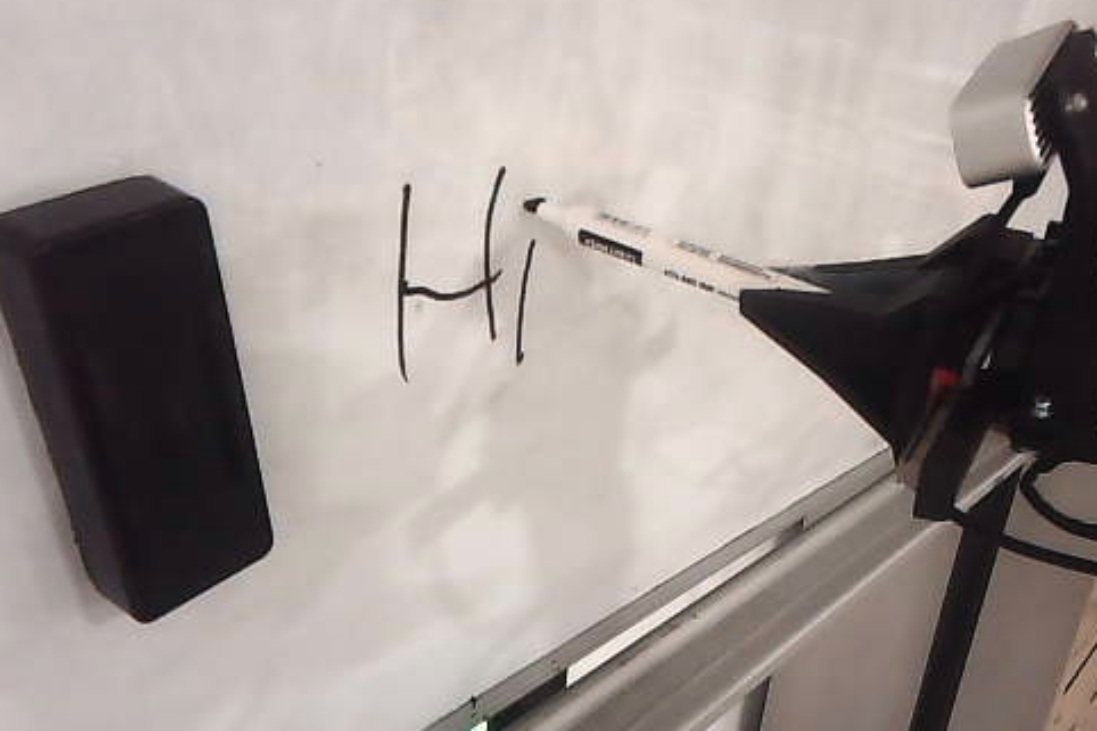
Dragging both straight at the camera, does the black eraser block near x=105, y=272 reach it after the marker near x=681, y=260? -> no
If the gripper were directly over the marker near x=681, y=260 but should be over the black eraser block near x=105, y=272, which way should it shift to correct the error, right or left? -> left
Someone faces the lens and wants the marker near x=681, y=260. Starting from the black eraser block near x=105, y=272, which way should they reach, their right or left? -> left
If the camera were focused on the black eraser block near x=105, y=272, would switching to the marker near x=681, y=260 mean focusing nearer? -> no
